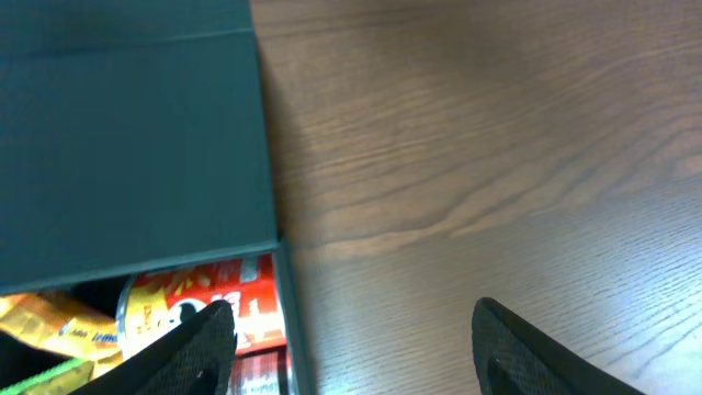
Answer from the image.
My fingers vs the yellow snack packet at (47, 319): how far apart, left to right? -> 7.3in to the left.
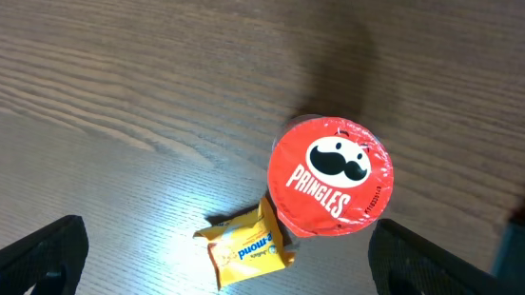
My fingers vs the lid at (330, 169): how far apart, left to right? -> 2.4in to the right.
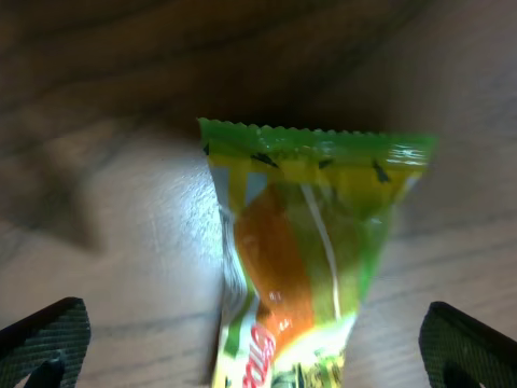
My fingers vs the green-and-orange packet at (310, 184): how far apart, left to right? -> 0.6in to the right.
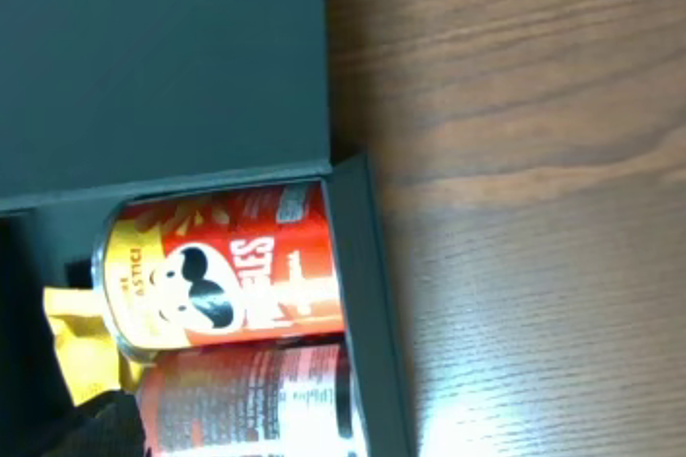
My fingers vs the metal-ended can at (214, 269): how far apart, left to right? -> 3.5in to the left.
